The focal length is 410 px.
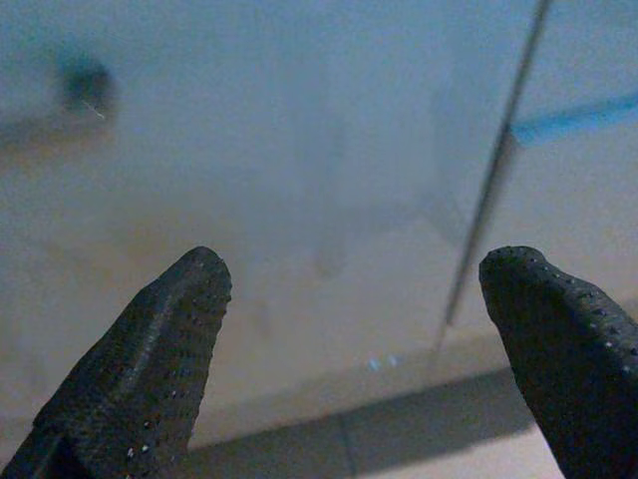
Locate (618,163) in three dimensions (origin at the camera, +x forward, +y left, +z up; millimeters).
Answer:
(268, -200, 51)

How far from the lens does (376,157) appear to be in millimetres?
222

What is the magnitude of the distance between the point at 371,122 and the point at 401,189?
0.06 meters

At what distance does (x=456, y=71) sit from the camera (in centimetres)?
18.8

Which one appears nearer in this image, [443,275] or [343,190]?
[343,190]

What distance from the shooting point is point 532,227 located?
1.037 feet

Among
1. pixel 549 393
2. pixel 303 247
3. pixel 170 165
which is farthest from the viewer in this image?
pixel 303 247

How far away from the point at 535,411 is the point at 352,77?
14.8 cm

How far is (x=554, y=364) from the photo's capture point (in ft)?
0.24

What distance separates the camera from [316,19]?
155 millimetres

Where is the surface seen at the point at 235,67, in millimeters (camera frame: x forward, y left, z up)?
(163, 34, 70)

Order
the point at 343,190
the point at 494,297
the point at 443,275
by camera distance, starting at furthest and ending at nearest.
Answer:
the point at 443,275
the point at 343,190
the point at 494,297

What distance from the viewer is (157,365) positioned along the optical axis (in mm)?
65

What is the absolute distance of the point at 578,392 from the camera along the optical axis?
65 millimetres

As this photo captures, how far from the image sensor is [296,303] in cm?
34.9

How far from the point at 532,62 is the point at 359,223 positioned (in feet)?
0.43

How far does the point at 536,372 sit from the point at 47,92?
178 millimetres

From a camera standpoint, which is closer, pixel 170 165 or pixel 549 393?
pixel 549 393

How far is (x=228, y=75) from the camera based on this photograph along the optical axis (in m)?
0.17

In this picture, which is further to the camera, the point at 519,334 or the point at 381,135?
the point at 381,135

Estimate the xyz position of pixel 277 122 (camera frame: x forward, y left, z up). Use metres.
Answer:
(0.190, 0.020, 0.055)

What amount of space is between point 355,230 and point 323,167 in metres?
0.07

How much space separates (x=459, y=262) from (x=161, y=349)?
31.3 centimetres
